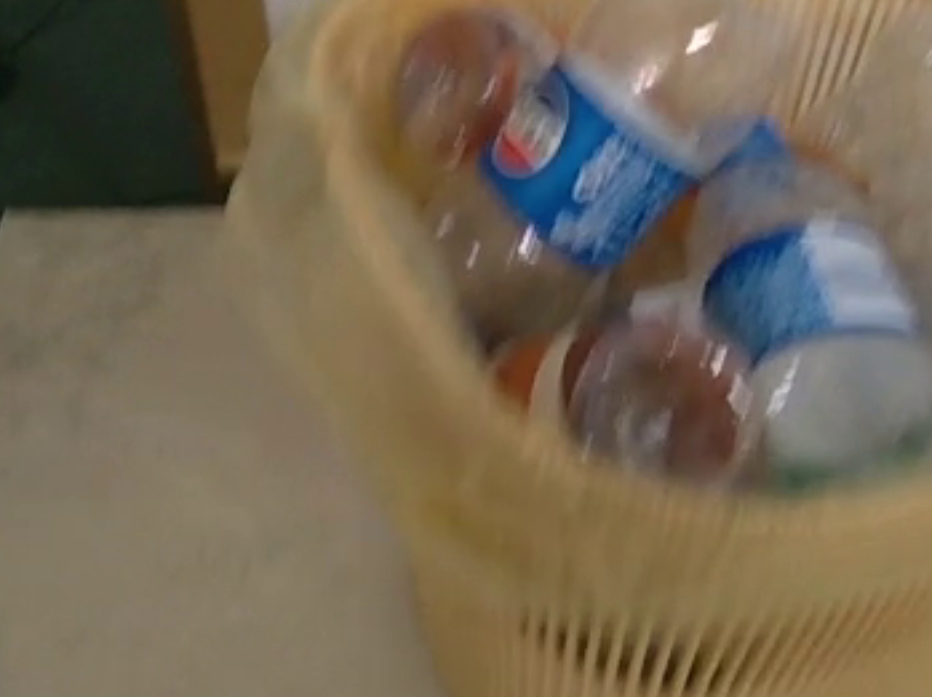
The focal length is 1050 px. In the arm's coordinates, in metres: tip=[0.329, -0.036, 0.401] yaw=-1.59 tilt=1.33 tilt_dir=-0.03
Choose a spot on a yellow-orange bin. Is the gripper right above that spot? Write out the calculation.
Yellow-orange bin: at (743, 631)
Where the gripper would land: below the picture
Error right in the picture: about 0.072 m
Error up in the picture: about 0.075 m
Picture right, in the arm's axes = (cos(yaw), sin(yaw)) = (cos(-1.59), sin(-1.59)) = (-0.019, -1.000)
Picture up, in the arm's axes = (-sin(yaw), cos(yaw)) = (1.000, -0.019)
Move = error right * picture right + error up * picture up = 0.072 * (-0.019, -1.000) + 0.075 * (1.000, -0.019) = (0.074, -0.073) m
Goal = tip + move = (0.329, -0.036) + (0.074, -0.073) = (0.403, -0.109) m
Length of the move = sqrt(0.074^2 + (-0.073)^2) = 0.104 m
Lined up (within 0.02 m)? 0.104 >= 0.02, so no
